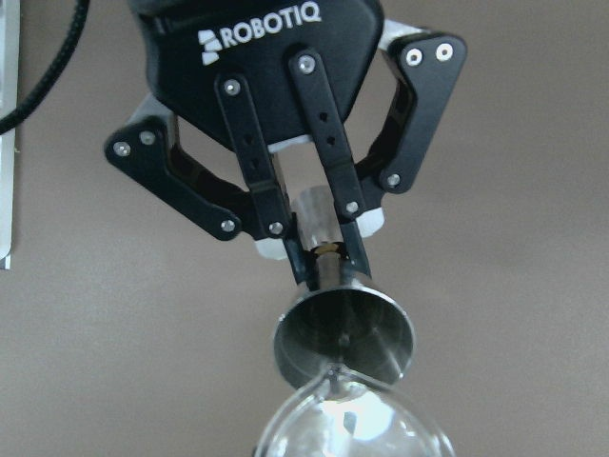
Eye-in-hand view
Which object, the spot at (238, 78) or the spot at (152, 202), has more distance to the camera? The spot at (152, 202)
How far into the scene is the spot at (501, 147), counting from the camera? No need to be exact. About 32 centimetres
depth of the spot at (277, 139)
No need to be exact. About 16 centimetres
